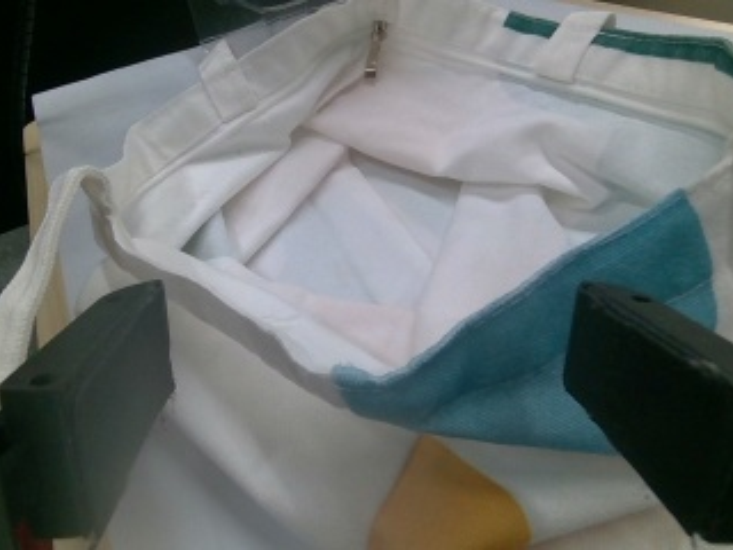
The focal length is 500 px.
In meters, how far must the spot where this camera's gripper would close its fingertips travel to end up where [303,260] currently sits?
0.132

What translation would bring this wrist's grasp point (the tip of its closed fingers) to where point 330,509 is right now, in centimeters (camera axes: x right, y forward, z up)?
(-0.8, 2.2, -5.8)

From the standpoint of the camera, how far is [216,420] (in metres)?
0.155

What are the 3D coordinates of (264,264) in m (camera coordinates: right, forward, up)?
(-0.050, 0.242, 0.005)

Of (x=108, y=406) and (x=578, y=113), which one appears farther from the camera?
(x=578, y=113)

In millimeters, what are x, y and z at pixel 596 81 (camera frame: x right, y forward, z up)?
(109, 246, 92)

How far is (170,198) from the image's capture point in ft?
0.796

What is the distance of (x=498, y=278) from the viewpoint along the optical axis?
0.206m

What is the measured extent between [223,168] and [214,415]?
15.6 cm

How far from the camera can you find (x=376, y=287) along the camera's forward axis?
8.68 inches

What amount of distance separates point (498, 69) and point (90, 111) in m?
0.362

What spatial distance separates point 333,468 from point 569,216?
15.9 cm

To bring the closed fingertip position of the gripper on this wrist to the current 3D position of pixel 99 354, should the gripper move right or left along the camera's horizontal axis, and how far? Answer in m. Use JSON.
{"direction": "left", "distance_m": 0.037}

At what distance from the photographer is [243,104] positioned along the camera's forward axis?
285mm

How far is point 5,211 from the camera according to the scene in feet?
4.150

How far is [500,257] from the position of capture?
21.6cm

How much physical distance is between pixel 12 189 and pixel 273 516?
1463mm

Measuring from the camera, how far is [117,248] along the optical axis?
0.525 feet

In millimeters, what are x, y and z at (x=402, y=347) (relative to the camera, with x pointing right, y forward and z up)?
(13, 190, -27)

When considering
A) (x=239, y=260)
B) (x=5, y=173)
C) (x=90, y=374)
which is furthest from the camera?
(x=5, y=173)

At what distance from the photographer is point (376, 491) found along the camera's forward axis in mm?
136

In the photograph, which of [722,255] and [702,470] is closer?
[702,470]

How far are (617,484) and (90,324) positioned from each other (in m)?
0.127

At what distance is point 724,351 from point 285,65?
0.925ft

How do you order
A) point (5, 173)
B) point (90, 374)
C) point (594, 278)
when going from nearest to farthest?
point (90, 374)
point (594, 278)
point (5, 173)

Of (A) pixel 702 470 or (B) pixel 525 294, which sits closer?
(A) pixel 702 470

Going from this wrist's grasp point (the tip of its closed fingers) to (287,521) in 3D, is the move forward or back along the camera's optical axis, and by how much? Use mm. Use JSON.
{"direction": "forward", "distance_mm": 23}
